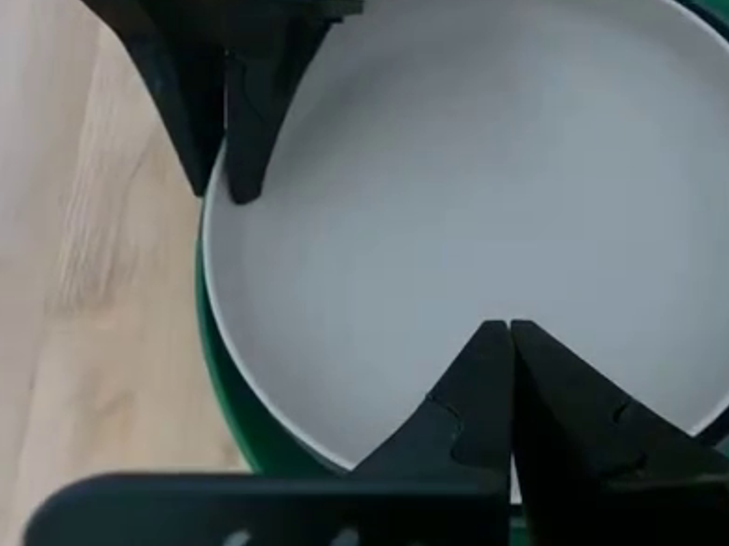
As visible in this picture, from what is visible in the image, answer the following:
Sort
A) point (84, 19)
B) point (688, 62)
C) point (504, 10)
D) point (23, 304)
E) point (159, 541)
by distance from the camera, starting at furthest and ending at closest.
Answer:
point (84, 19) > point (23, 304) > point (504, 10) > point (688, 62) > point (159, 541)

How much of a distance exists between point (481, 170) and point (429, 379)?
3.07 inches

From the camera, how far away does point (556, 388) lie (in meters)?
0.075

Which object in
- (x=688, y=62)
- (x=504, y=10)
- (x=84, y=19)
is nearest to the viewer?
(x=688, y=62)

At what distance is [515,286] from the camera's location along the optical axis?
8.09 inches

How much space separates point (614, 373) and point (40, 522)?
0.578 feet

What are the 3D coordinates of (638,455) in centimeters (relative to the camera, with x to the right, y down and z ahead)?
(2.8, 1.8, 5.8)

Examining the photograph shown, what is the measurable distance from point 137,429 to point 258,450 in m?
0.090

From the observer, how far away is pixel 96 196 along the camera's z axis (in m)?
0.295

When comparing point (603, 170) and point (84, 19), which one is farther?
point (84, 19)

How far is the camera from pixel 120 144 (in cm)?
30.1

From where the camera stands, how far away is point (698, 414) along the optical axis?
16.3 cm

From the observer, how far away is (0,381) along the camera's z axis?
0.916 ft

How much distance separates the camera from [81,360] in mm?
272

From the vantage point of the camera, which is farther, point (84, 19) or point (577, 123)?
point (84, 19)

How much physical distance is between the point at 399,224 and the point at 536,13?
9.2 centimetres

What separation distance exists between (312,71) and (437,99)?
46 millimetres

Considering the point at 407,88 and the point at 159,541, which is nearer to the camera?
the point at 159,541

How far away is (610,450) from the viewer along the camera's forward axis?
0.196 ft

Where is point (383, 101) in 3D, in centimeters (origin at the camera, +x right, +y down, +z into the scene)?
(0.7, -6.4, 22.3)

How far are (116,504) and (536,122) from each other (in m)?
0.207

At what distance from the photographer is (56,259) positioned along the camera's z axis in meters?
0.291

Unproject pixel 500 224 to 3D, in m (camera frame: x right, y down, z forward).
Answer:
(0.049, -0.017, 0.213)
